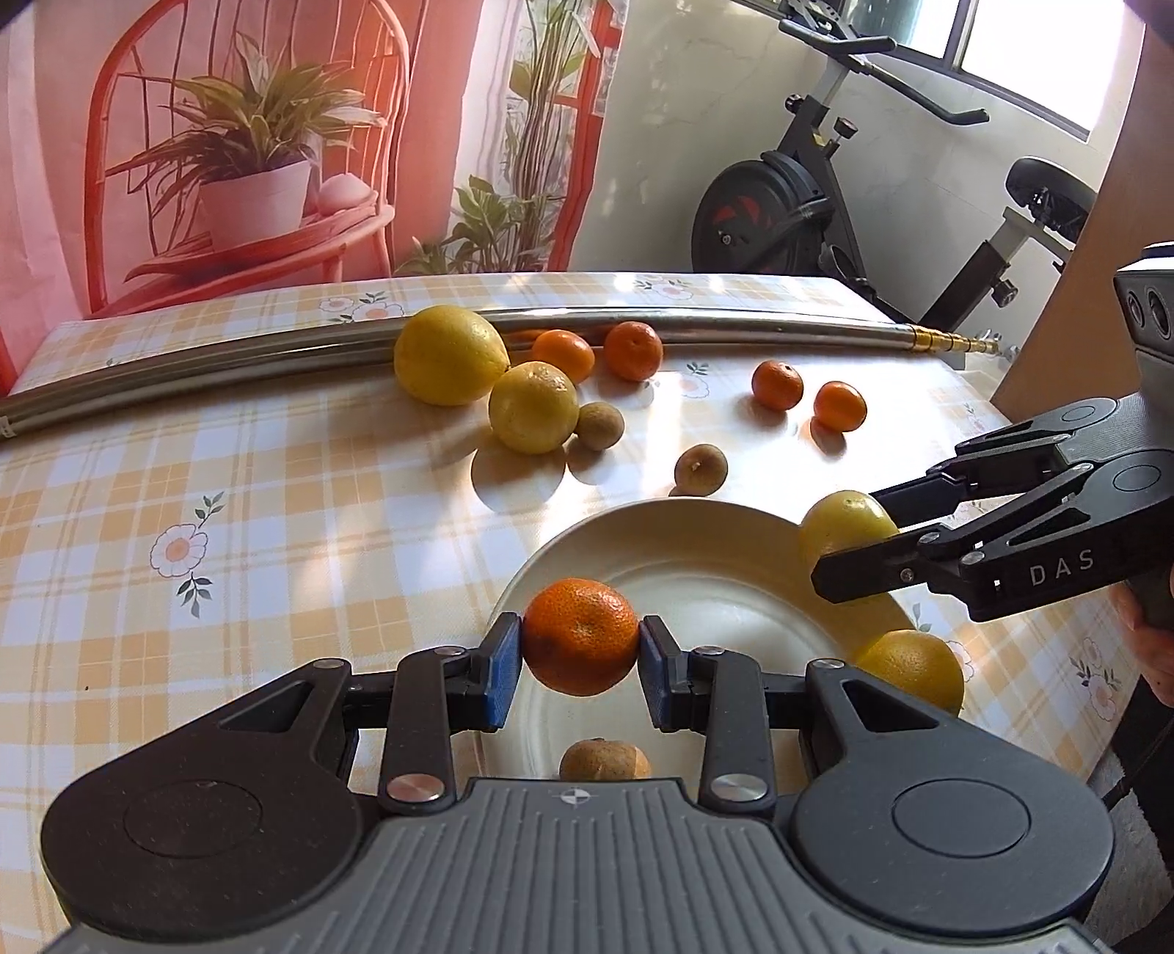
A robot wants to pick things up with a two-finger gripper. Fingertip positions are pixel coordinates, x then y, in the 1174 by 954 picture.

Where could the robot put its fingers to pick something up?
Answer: [[477, 417], [635, 432]]

